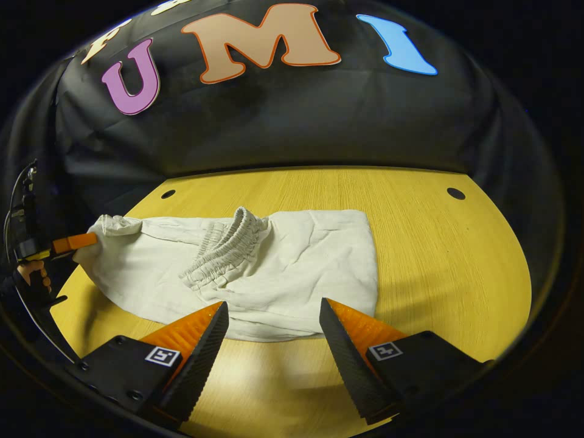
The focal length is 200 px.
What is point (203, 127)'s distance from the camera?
603mm

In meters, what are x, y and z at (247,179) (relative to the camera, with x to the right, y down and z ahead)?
(-0.163, -0.166, 0.695)

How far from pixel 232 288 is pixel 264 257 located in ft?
0.31

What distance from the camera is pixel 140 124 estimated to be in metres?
0.56

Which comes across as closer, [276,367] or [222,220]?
[276,367]

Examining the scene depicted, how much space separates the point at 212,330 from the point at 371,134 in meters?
0.67

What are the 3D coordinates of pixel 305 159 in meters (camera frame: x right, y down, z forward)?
(0.053, -0.247, 0.680)

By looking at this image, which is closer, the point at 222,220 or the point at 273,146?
the point at 222,220

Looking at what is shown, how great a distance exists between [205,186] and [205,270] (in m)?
0.50

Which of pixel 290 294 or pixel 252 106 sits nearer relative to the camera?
pixel 290 294

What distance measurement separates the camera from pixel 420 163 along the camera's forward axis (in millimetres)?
569

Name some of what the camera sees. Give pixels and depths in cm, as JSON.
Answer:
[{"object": "ribbed waist", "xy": [227, 252], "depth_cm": 31.2}, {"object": "trousers", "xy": [306, 261], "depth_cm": 32.4}]

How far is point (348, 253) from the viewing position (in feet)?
1.04

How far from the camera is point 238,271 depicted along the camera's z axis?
333 millimetres

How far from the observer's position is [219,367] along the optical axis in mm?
199

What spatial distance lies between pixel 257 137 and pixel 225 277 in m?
0.55

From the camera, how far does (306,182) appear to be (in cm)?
61.7

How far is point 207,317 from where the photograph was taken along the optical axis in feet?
0.36
